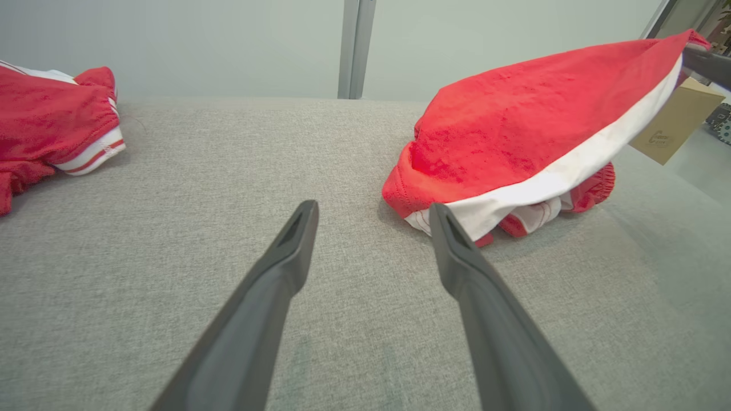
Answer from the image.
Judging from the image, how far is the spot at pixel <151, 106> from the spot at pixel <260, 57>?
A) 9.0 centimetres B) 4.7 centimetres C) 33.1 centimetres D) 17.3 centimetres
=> C) 33.1 centimetres
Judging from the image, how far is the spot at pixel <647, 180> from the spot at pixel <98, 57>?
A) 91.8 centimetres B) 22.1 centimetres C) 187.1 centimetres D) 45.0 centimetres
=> A) 91.8 centimetres
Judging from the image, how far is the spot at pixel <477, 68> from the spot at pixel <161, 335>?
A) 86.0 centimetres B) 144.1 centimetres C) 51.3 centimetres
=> A) 86.0 centimetres
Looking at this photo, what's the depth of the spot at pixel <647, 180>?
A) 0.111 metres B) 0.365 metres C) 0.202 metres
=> B) 0.365 metres
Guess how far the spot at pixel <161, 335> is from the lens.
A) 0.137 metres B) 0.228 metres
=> A) 0.137 metres
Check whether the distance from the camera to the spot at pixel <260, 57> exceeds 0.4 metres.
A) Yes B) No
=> A) Yes
